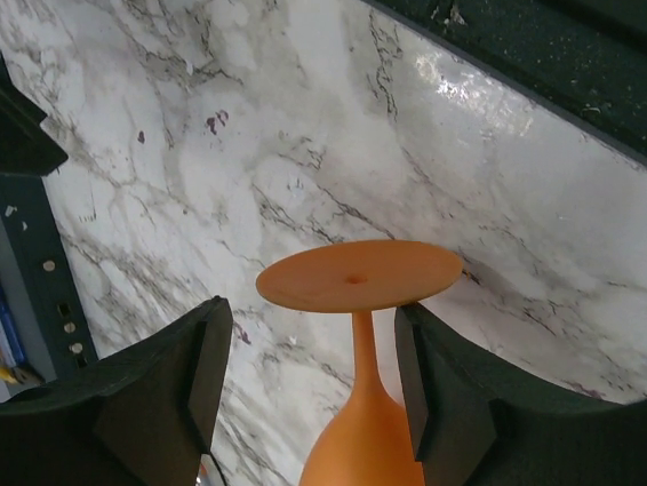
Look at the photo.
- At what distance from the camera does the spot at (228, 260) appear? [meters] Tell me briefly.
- The depth is 0.283 m.
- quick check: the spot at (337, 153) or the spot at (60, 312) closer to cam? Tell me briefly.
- It looks like the spot at (337, 153) is nearer.
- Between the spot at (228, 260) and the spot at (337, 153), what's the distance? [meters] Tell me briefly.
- 0.114 m
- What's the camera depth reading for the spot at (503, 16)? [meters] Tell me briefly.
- Roughly 0.148 m from the viewpoint.
